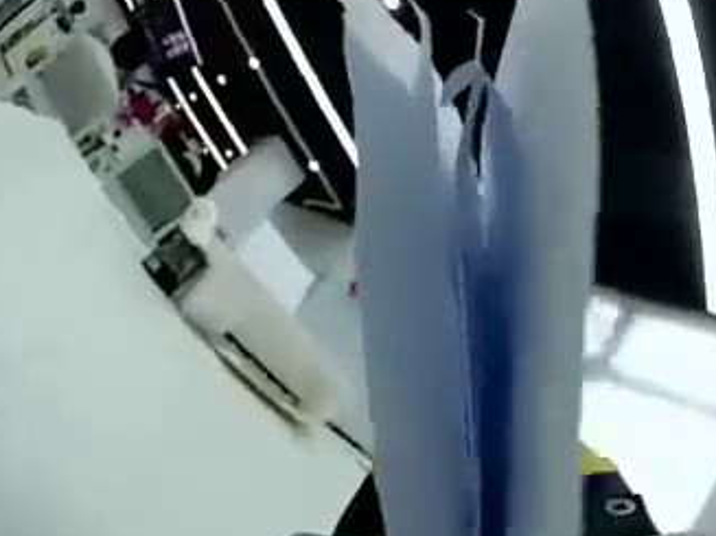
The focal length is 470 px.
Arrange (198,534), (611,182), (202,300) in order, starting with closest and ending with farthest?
(198,534) < (202,300) < (611,182)

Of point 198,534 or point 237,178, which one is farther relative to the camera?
point 237,178

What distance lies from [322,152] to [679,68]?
4.739m

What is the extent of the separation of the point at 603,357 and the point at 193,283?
2.889 m

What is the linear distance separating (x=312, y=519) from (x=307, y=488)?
0.101 meters

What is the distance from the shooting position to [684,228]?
252.8 cm

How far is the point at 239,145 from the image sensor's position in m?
6.204

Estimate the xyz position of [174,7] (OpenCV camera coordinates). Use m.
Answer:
(-1.282, -1.550, 2.442)

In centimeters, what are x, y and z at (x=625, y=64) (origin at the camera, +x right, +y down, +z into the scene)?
(143.8, -112.9, 205.8)

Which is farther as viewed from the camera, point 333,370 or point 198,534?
point 333,370

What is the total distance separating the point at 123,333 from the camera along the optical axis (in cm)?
38.0

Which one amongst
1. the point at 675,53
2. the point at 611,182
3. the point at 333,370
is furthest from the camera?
the point at 611,182

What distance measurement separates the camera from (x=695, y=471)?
191.4 cm

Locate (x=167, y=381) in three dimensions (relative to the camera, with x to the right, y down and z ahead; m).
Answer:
(-0.180, 0.106, 0.393)

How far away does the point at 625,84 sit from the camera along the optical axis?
2.152 meters

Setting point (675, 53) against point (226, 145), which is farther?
point (226, 145)

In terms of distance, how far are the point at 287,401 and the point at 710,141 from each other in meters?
1.888

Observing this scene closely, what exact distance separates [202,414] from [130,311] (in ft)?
0.462

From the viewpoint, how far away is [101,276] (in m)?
0.444

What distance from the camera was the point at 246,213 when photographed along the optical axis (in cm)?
587.9

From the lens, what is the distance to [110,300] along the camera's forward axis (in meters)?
0.415

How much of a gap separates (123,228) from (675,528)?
272.9cm

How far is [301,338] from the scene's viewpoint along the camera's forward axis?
88.5 cm
